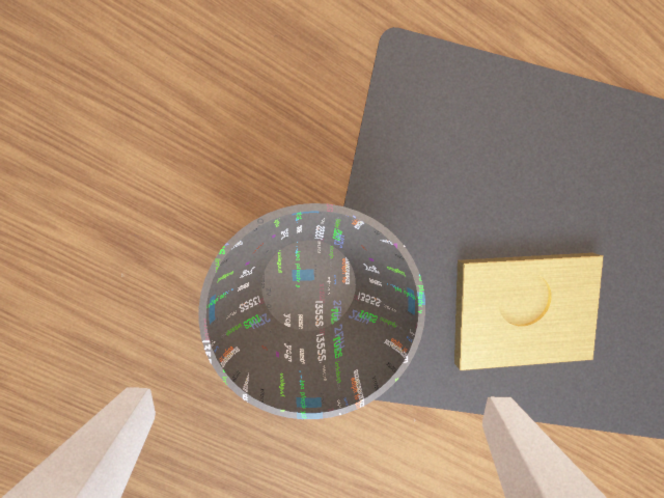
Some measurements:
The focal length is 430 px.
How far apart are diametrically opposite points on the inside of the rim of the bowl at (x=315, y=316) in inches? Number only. 4
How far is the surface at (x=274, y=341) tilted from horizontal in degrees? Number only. 59
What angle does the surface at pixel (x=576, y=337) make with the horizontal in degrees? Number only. 0
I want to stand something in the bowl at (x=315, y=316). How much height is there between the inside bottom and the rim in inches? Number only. 2
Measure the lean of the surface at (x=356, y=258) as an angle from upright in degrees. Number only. 32
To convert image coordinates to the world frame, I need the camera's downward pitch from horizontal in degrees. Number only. 77
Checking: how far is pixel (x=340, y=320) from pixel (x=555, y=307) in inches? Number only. 5
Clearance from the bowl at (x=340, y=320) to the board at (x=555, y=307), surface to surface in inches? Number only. 2
